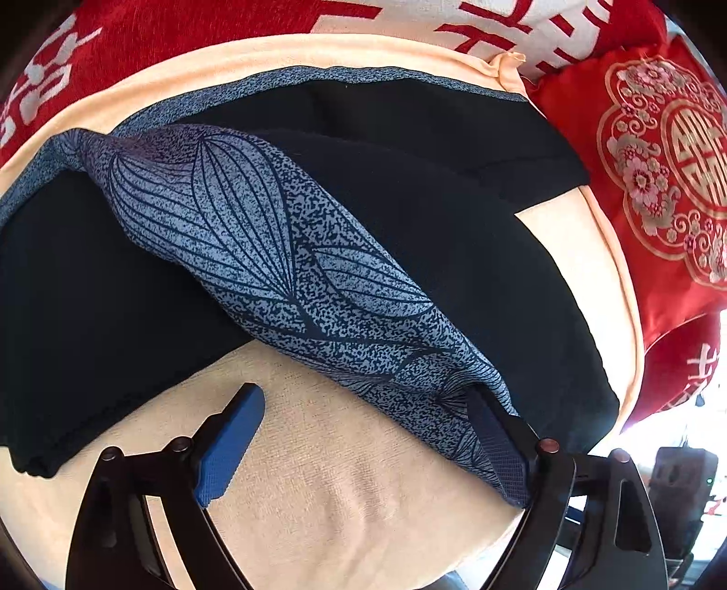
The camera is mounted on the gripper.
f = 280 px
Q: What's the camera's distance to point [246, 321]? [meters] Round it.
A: 0.10 metres
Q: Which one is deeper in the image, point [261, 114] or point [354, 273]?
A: Point [261, 114]
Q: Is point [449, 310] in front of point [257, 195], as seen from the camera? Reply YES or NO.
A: NO
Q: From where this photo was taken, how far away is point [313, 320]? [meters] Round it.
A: 0.10 metres
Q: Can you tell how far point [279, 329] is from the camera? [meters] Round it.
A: 0.10 metres
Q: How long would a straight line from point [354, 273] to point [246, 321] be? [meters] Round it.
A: 0.05 metres
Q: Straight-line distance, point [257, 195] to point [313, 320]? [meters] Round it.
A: 0.05 metres
